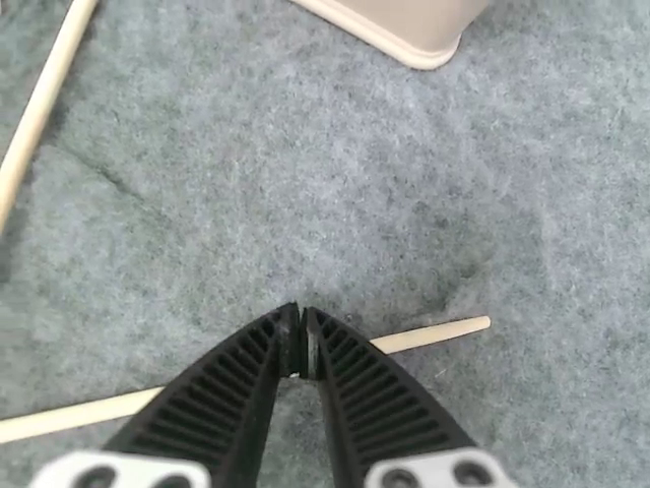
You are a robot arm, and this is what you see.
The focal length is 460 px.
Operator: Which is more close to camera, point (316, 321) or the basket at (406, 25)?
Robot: point (316, 321)
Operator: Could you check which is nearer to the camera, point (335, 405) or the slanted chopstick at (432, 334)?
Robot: point (335, 405)
